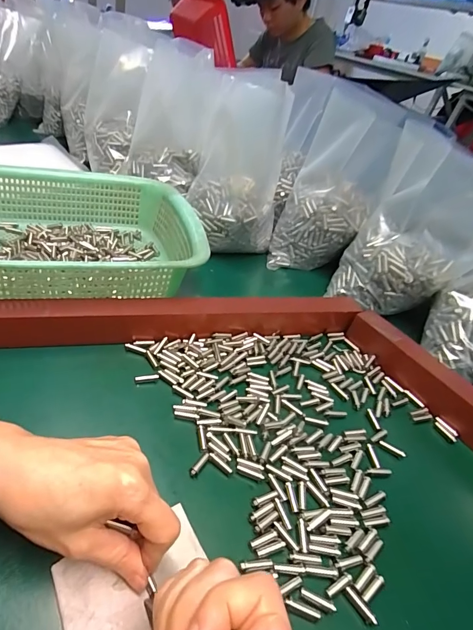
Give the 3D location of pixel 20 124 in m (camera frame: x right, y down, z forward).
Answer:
(-0.498, -0.441, 0.802)

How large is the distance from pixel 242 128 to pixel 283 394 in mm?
338

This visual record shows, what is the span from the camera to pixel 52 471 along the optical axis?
0.19 m

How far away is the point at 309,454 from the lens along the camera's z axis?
32.1cm

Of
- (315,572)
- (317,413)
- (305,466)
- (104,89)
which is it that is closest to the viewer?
(315,572)

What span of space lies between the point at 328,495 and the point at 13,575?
0.22 m

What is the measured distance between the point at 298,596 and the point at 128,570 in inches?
4.17

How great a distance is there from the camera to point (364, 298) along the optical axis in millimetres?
489

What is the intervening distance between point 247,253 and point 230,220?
0.08 meters

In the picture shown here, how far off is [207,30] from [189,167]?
824mm

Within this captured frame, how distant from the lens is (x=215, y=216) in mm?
490

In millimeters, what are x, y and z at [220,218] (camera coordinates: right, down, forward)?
(-24, -128, 490)

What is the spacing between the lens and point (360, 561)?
26.7cm

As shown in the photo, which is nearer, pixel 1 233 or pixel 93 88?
pixel 1 233

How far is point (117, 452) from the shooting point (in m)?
0.21

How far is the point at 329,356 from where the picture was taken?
0.42 m

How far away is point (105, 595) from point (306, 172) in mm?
506

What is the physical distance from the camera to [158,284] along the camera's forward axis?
0.38m

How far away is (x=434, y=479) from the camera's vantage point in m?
0.43

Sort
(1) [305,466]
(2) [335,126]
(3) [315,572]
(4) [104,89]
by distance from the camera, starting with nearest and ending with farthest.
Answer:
(3) [315,572] → (1) [305,466] → (2) [335,126] → (4) [104,89]

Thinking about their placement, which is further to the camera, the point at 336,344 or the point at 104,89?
the point at 104,89

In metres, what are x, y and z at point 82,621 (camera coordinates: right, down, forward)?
(-0.084, 0.166, 0.199)

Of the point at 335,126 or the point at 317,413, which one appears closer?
the point at 317,413
